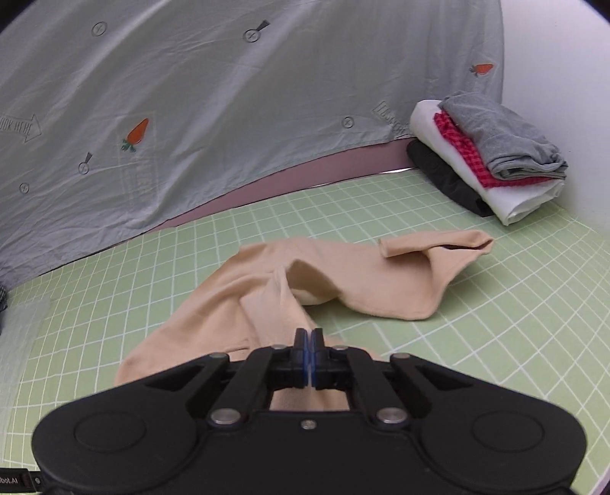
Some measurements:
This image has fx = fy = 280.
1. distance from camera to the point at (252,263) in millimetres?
359 mm.
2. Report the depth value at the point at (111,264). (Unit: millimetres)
449 mm.
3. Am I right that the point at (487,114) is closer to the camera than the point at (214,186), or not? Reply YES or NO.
YES.
